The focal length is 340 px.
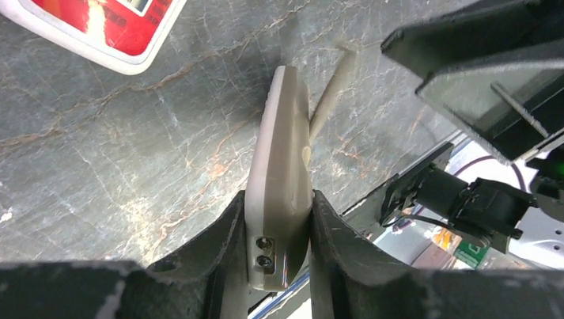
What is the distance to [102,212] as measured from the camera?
0.564ft

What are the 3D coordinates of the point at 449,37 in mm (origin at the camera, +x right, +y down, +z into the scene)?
(85, -62, 170)

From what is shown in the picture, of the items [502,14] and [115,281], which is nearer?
[115,281]

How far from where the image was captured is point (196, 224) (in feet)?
0.74

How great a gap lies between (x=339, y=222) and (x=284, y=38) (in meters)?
0.14

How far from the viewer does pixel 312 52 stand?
0.741 feet

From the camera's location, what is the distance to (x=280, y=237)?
0.11 m

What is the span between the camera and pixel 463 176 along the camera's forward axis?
71.2 centimetres

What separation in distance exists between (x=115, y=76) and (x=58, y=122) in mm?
29

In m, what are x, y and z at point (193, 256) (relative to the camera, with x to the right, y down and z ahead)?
(-0.021, 0.022, 0.080)

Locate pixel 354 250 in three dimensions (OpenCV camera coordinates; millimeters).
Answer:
(18, 22, 83)

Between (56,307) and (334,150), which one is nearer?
(56,307)

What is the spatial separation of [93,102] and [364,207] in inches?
13.74

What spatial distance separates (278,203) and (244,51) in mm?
112

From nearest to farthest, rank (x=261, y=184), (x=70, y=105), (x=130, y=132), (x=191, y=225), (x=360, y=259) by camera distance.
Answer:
(x=360, y=259) → (x=261, y=184) → (x=70, y=105) → (x=130, y=132) → (x=191, y=225)

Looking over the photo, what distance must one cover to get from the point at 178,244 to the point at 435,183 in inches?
15.75

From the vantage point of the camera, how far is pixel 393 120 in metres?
0.37

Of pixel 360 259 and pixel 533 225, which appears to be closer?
pixel 360 259

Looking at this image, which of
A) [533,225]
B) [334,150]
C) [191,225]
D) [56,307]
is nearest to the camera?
[56,307]

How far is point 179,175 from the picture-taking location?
19.6 cm

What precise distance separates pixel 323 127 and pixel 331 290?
221mm

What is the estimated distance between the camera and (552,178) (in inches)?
10.55

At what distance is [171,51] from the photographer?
0.516 feet
